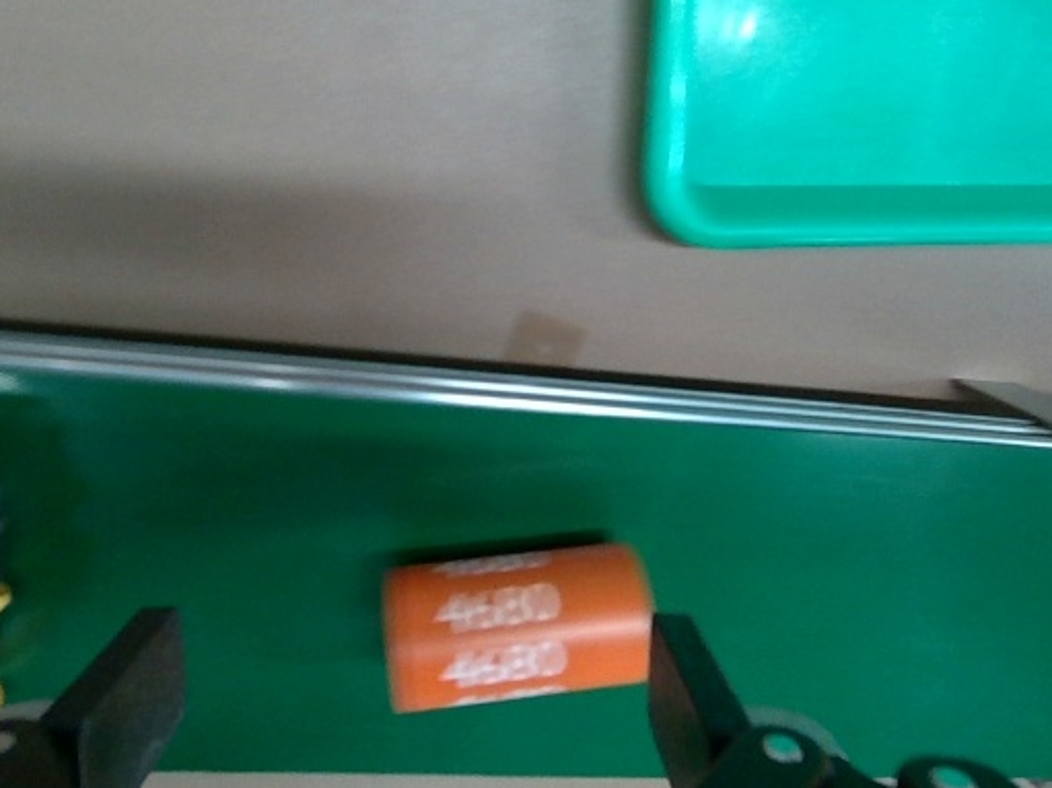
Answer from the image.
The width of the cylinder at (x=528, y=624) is 45 millimetres.
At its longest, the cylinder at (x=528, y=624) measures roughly 84 millimetres.
